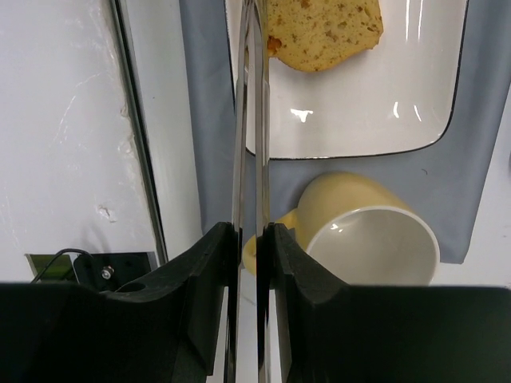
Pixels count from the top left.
* **fingertip-to-white plate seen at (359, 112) lateral offset (inches; count right as positive):** 3
* **the yellow cup left-right relation to gripper:** right
* **gap fingertips the bread (inches):** 5
* **end effector to the white plate axial (inches):** 4
* **the yellow cup depth estimate (inches):** 9
